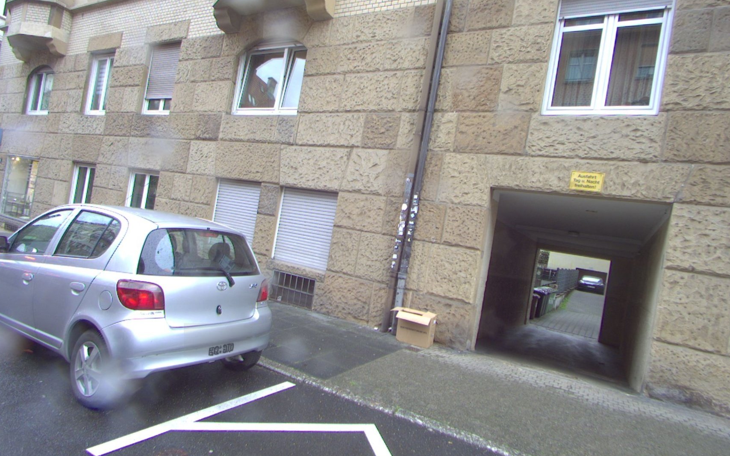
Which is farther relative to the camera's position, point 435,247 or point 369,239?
point 369,239

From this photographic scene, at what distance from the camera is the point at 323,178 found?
7.74m

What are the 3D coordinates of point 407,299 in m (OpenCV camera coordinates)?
(0.68, 1.09, 6.70)

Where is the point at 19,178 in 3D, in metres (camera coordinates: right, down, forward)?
(-12.41, -1.69, 15.08)

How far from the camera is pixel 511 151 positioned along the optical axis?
6114 mm

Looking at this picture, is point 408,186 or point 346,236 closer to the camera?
point 408,186

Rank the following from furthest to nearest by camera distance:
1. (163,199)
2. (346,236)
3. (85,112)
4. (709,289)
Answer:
(85,112) → (163,199) → (346,236) → (709,289)

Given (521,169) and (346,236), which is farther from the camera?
(346,236)

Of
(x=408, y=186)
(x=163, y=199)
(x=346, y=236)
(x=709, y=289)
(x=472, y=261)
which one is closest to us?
(x=709, y=289)

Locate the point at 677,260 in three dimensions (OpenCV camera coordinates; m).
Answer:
(3.72, 0.37, 5.05)

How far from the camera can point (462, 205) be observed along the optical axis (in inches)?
251

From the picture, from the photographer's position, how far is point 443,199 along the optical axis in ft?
21.5

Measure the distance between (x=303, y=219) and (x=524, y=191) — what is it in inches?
156

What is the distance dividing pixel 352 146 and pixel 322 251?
191 cm

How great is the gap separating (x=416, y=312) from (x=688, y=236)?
3539 mm

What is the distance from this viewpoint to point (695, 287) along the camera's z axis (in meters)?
4.92

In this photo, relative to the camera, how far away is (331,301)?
740 centimetres

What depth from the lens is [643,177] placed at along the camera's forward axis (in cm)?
531

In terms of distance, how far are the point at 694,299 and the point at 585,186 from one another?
69.2 inches

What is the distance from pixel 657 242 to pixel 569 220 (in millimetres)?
1950

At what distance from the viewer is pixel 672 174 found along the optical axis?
16.9 ft

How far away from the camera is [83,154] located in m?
12.1

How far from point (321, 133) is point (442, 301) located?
3.72 metres
